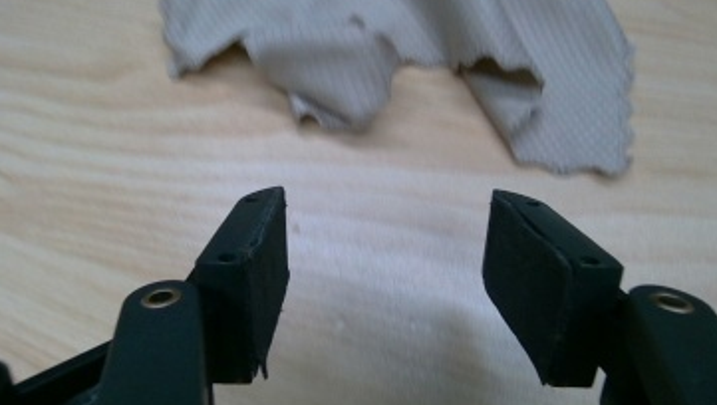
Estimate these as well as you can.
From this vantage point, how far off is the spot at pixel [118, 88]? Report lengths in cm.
Around 17.7 cm.
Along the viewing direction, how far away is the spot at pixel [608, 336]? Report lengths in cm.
Around 7.0 cm.
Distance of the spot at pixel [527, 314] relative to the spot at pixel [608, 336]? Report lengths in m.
Around 0.014 m.
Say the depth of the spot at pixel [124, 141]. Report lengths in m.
Depth: 0.161 m.
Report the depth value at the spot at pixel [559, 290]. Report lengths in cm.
7.1 cm.
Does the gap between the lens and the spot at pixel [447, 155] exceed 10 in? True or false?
False
